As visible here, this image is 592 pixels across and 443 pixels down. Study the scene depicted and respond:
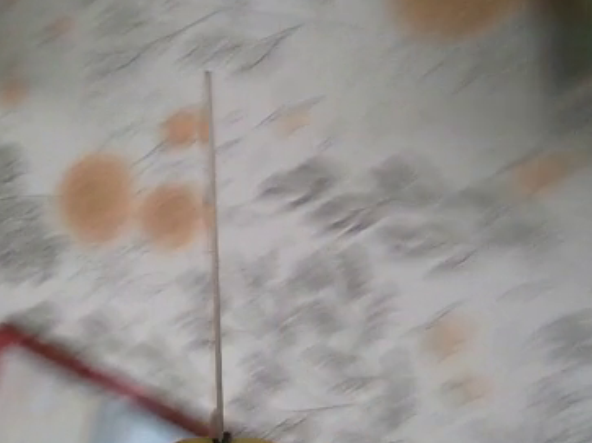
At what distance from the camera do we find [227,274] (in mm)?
258

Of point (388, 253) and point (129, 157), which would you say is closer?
point (388, 253)

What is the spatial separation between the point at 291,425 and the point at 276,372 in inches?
0.82

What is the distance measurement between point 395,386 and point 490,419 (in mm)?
32

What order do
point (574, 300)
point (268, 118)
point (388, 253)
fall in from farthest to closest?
point (268, 118), point (388, 253), point (574, 300)

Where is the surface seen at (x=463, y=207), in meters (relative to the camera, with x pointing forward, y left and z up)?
(0.232, -0.058, 0.005)

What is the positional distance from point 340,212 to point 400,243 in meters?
0.025

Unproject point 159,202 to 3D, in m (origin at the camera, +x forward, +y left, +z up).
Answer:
(0.271, 0.059, 0.008)

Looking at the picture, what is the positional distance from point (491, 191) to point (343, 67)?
0.072 m

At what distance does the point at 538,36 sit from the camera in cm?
22.9

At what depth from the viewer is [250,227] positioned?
25.7 cm

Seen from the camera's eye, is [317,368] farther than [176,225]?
No

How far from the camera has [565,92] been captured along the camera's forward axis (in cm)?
22.5

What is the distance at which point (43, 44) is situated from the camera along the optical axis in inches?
11.84

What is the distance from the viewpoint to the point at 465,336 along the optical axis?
228 mm

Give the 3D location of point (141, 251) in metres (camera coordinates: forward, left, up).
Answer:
(0.272, 0.068, -0.013)

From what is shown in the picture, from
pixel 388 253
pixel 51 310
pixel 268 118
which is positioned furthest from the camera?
pixel 51 310

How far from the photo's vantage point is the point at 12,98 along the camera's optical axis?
0.999ft

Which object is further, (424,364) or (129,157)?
(129,157)

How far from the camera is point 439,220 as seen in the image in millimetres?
234

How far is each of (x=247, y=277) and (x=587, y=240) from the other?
0.395ft

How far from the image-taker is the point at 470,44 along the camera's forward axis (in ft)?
0.776

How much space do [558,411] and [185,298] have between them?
0.465 ft
